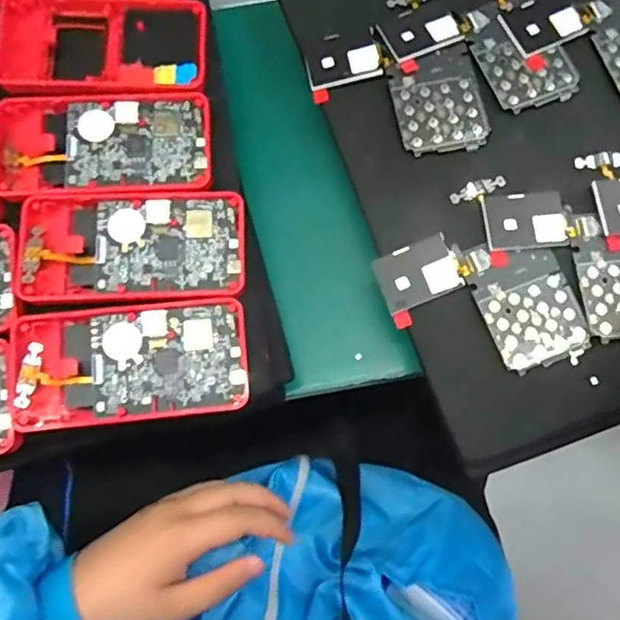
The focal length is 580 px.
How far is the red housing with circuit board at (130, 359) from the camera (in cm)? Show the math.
Edge pixels: (13, 378), (248, 354)
True size ≈ 12.7 cm
Size in pixels = √((248 - 13)² + (378 - 354)²) = 236 px
Depth = focal length × true size / size in pixels = 580 × 12.7 / 236 = 31.2 cm
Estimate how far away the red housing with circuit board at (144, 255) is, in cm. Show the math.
Edge pixels: (17, 249), (245, 245)
True size ≈ 12.8 cm
Size in pixels = √((245 - 17)² + (249 - 245)²) = 228 px
Depth = focal length × true size / size in pixels = 580 × 12.8 / 228 = 32.6 cm
